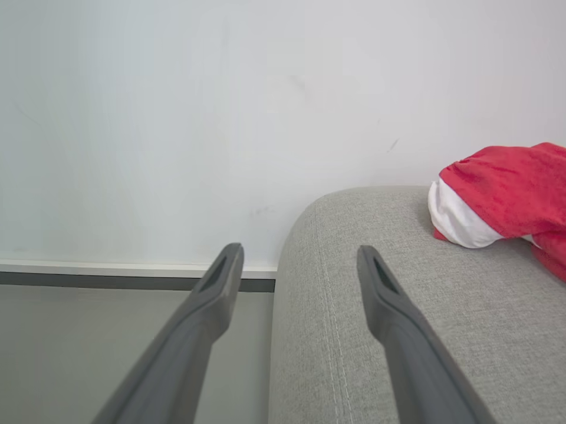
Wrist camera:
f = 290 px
viewer distance to pixel (45, 66): 0.43 meters
how much farther the dark baseboard seen at (104, 279) is than the seat seen at (458, 330): 0.47 meters
3D dist the dark baseboard seen at (104, 279) to the seat seen at (458, 330): 0.69 meters
farther item, pixel (392, 348) vs pixel (61, 388): pixel (61, 388)
